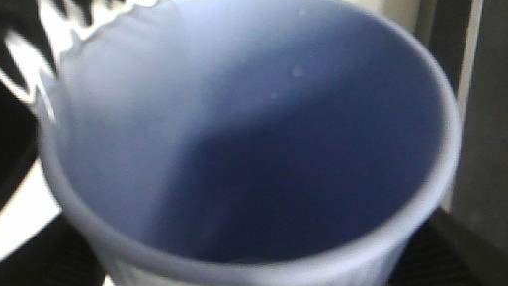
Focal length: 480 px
By how much should the gripper move forward to bring its tips level with the pale blue ribbed cup, in cm? A rough figure will do. Don't use digits. Three centimetres
